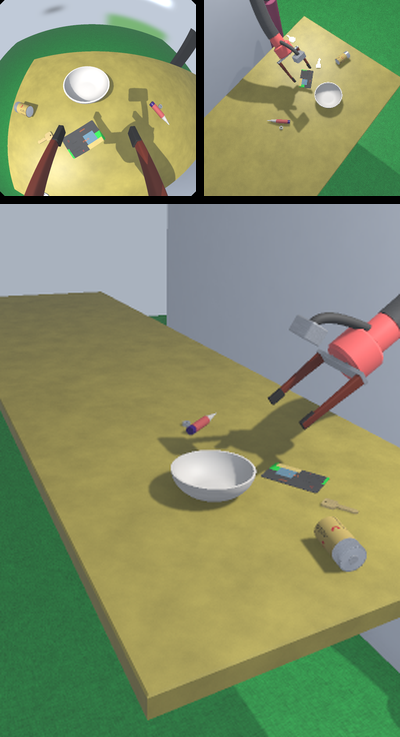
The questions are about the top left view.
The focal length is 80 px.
The key at (46, 138) has a depth from the camera of 15.7 centimetres.
The z-distance from the camera to pixel (149, 72) is 28.9 centimetres.
The z-distance from the camera to the card at (83, 139) is 16.7 centimetres.
Going straight from the battery at (24, 109) to the marker at (158, 111) covers 36.2 centimetres.
